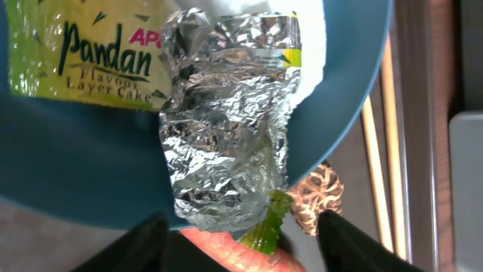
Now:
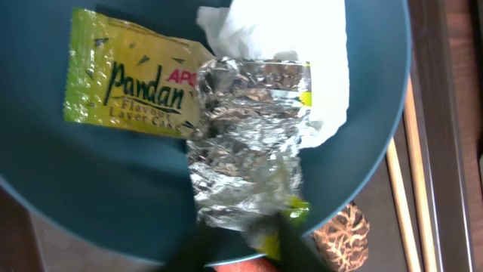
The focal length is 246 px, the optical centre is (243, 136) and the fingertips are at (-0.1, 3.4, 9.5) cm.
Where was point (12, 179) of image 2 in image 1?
out of view
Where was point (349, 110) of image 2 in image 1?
[326, 67]
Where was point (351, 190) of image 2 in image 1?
[324, 150]
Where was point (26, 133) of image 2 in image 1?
out of view
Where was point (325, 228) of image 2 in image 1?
[299, 190]
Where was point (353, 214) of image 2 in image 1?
[328, 175]
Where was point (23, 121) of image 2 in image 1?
out of view
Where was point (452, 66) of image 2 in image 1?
[431, 26]
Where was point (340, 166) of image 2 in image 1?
[315, 125]
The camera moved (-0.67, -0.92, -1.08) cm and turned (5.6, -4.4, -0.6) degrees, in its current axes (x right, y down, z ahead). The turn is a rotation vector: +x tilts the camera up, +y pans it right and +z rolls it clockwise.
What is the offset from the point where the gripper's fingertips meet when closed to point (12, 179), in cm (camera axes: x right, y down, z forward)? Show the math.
In image 1: out of view, so can't triangulate
Depth ~ 9.0 cm
Right of the camera = (x - centre x) * depth / focal length = (12 - 243) * 9.0 / 246 = -8.5 cm
Down from the camera = (y - centre y) * depth / focal length = (179 - 136) * 9.0 / 246 = 1.6 cm
Offset = (right, down, depth) - fingertips = (-8.5, 1.6, 9.0) - (-0.1, 3.4, 9.5) = (-8.4, -1.8, -0.5) cm
Is that point where the fingertips would close? no
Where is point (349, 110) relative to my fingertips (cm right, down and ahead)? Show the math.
In image 1: (326, 67)
Lens distortion: small
Without the rotation = (326, 67) rotated by (-5.6, 4.4, 0.6) degrees = (346, 92)
Parallax in y = 92 - 110 = -18 px
Pixels from centre = 92 - 136 = -44 px
Depth = (focal length * move down - pixels from centre * move ahead) / parallax = (246 * (-0.92) - (-44) * (-1.08)) / (-18) = (-226.32 - 47.52) / (-18) = -273.84 / (-18) = 15.2 cm
Right of the camera = (x - centre x) * depth / focal length = (349 - 243) * 15.2 / 246 = 6.5 cm
Down from the camera = (y - centre y) * depth / focal length = (110 - 136) * 15.2 / 246 = -1.6 cm
Offset = (right, down, depth) - fingertips = (6.5, -1.6, 15.2) - (-0.1, 3.4, 9.5) = (6.6, -5.0, 5.7) cm
Is that point where the fingertips would close? no
